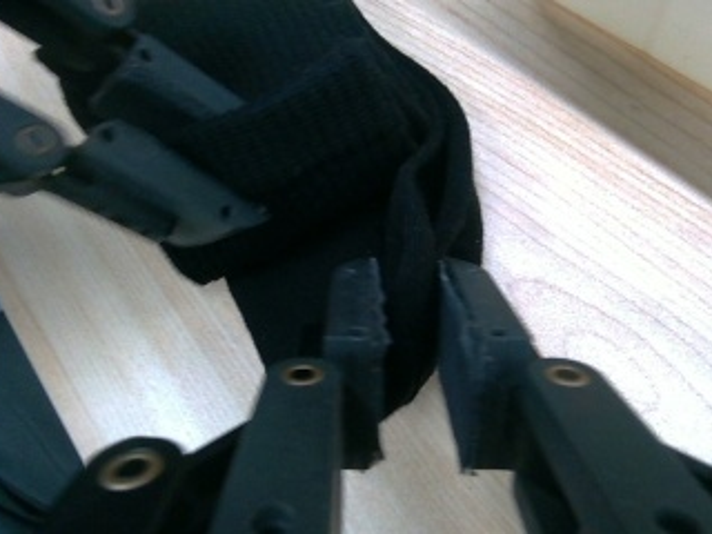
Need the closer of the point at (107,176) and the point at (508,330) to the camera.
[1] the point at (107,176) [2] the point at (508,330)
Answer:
2
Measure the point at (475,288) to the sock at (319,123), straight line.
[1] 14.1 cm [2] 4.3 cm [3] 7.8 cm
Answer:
2
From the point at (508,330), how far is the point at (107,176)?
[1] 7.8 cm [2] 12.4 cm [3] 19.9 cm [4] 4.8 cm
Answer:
1
